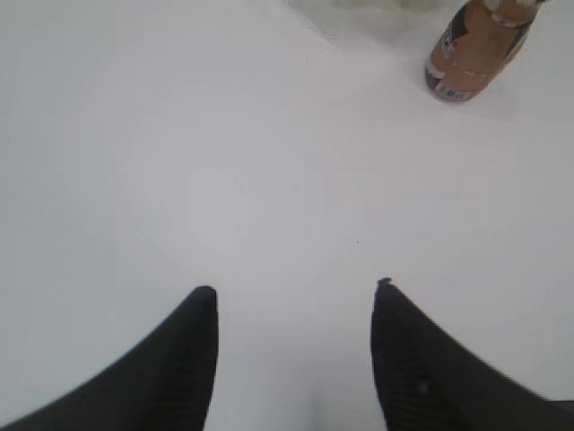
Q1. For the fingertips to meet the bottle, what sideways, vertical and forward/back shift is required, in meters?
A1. right 0.138 m, up 0.066 m, forward 0.244 m

